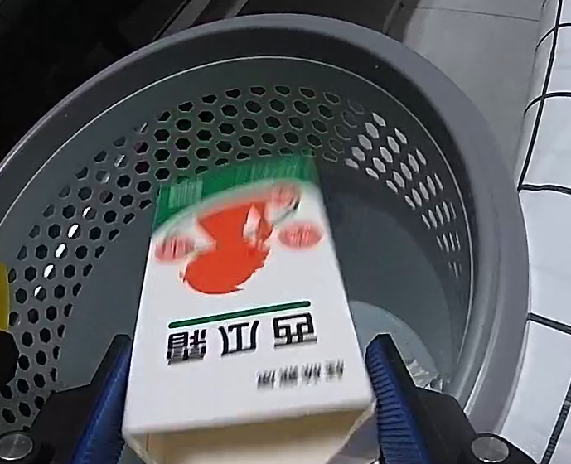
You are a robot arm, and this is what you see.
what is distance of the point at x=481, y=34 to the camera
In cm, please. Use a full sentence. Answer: The point at x=481, y=34 is at a depth of 81.1 cm.
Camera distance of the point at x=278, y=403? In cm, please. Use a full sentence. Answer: The distance between the lens and the point at x=278, y=403 is 9.8 cm.
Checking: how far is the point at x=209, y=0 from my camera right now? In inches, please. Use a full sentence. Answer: The z-distance from the camera to the point at x=209, y=0 is 16.9 in.
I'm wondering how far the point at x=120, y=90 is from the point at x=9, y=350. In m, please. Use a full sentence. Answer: The distance from the point at x=9, y=350 to the point at x=120, y=90 is 0.168 m.
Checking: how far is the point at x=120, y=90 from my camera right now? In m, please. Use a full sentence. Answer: In this image, the depth of the point at x=120, y=90 is roughly 0.261 m.
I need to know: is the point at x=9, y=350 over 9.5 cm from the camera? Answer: Yes.
